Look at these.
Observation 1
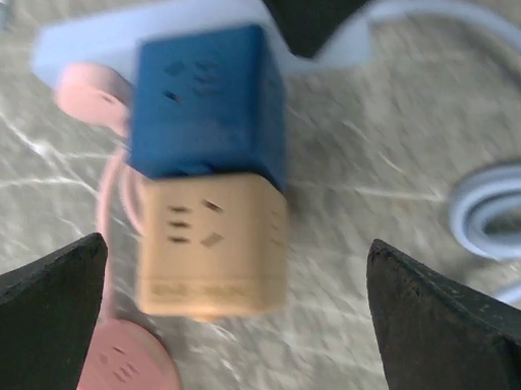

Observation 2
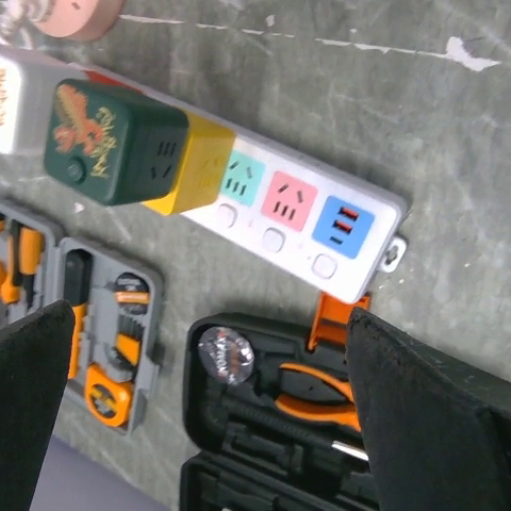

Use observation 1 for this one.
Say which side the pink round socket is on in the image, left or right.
left
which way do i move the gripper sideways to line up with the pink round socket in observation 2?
left
